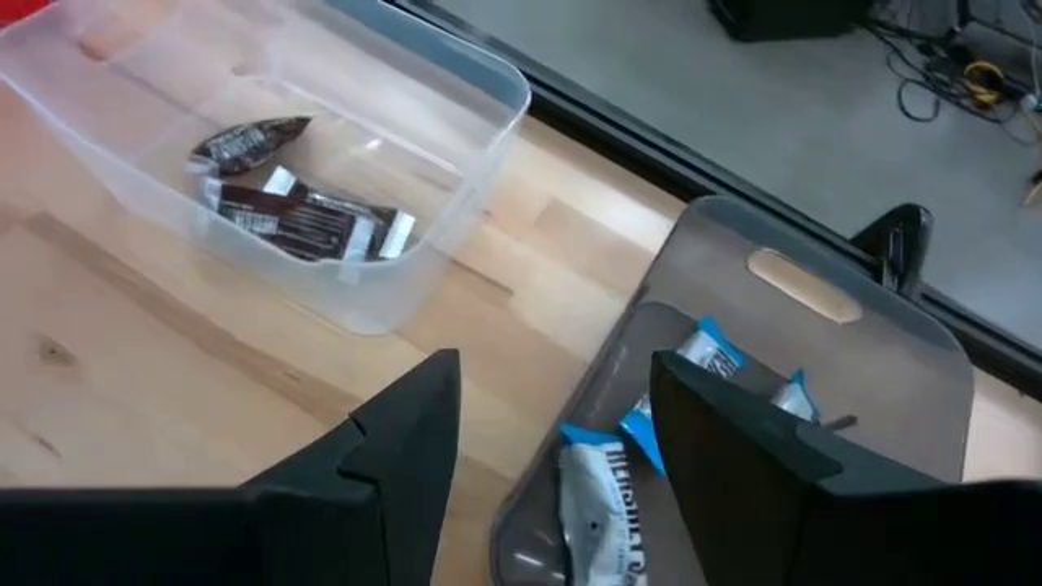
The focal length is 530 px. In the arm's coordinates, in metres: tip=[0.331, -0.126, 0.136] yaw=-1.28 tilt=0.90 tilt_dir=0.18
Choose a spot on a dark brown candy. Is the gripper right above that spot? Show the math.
Dark brown candy: pixel (245, 145)
Going straight down, the gripper lands at: (496, 497)
Gap right in the image: about -0.141 m
Gap up in the image: about 0.166 m
Image right, in the arm's axes = (cos(yaw), sin(yaw)) = (cos(-1.28), sin(-1.28)) = (0.287, -0.958)
Image up, in the arm's axes = (-sin(yaw), cos(yaw)) = (0.958, 0.287)
Move = gap right * image right + gap up * image up = -0.141 * (0.287, -0.958) + 0.166 * (0.958, 0.287) = (0.119, 0.183) m
Target = tip + move = (0.331, -0.126) + (0.119, 0.183) = (0.450, 0.057) m
Length of the move = sqrt(0.119^2 + 0.183^2) = 0.218 m
Lined up (within 0.02 m)? 0.218 >= 0.02, so no
